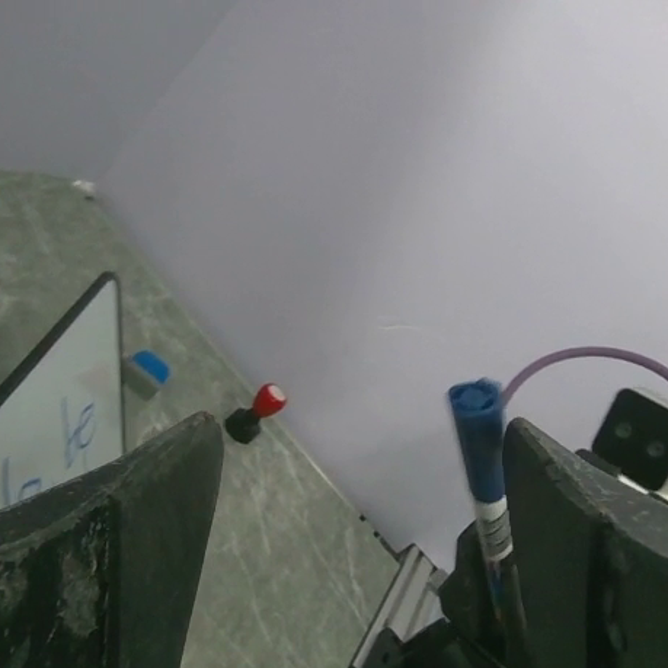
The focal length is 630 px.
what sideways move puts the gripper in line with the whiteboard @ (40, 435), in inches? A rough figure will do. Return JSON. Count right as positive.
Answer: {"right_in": -7}
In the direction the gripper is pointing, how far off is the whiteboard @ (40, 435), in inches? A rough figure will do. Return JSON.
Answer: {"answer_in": 4}
